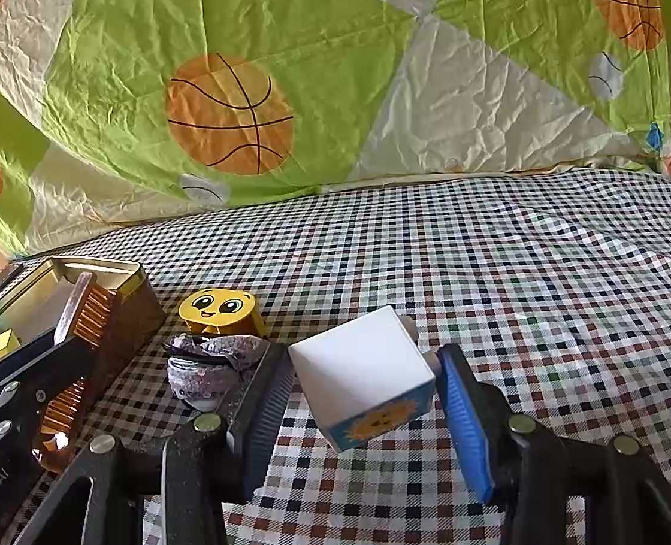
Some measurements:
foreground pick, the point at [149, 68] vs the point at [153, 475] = the point at [153, 475]
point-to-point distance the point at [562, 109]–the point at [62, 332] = 52 cm
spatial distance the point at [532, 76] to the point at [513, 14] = 8 cm
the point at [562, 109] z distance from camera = 36 cm
